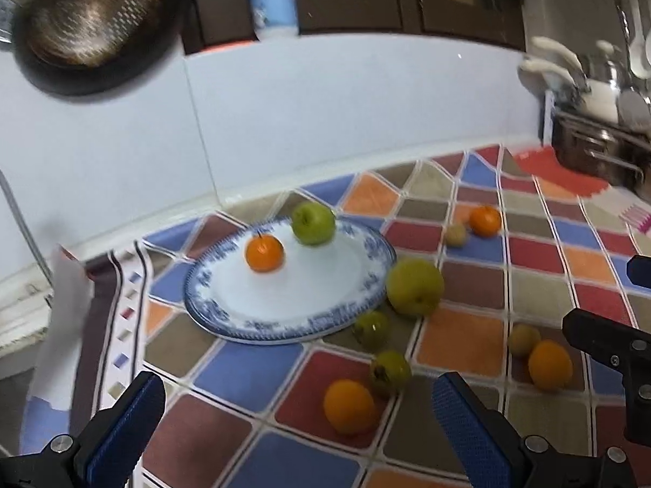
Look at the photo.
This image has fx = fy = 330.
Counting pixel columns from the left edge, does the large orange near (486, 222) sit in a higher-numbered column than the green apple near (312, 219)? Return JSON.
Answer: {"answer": "yes"}
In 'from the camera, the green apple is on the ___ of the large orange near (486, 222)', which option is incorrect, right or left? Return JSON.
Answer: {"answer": "right"}
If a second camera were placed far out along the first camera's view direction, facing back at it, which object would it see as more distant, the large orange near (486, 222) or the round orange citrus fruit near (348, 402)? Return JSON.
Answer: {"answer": "the round orange citrus fruit"}
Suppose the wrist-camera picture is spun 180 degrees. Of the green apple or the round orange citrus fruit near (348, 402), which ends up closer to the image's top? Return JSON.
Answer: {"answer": "the round orange citrus fruit"}
